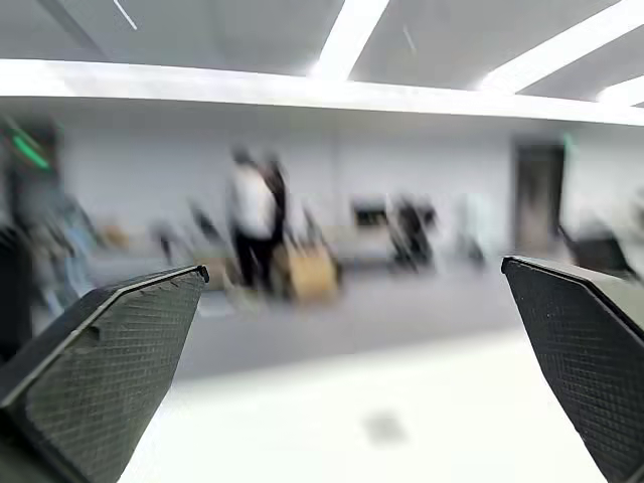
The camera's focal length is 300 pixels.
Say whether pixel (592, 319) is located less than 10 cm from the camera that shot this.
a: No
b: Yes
b
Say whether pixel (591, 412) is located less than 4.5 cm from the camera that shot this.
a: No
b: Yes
a
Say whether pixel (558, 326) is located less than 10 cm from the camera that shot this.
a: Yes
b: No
a
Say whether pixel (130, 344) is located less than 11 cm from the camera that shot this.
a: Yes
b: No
a
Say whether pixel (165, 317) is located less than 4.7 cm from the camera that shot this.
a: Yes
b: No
b
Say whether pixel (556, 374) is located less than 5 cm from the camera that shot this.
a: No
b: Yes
a
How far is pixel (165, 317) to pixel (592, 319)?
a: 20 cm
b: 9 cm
b
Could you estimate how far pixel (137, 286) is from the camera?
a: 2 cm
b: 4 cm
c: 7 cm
c
